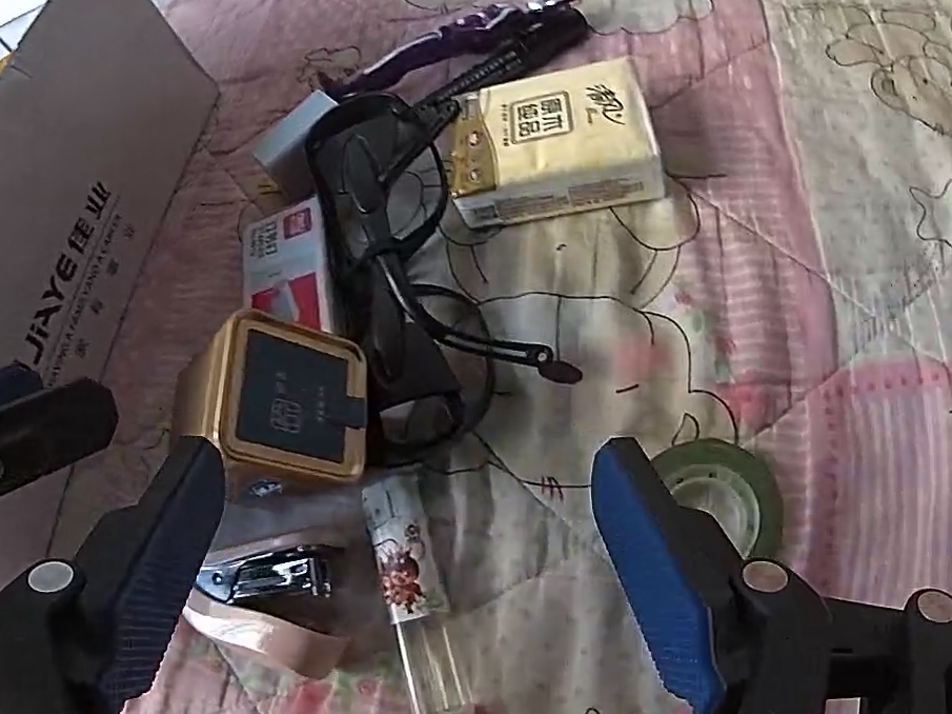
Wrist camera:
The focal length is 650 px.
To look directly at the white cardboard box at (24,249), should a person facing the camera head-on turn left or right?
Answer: right
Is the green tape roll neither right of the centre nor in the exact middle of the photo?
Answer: no
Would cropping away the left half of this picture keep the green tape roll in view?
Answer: yes
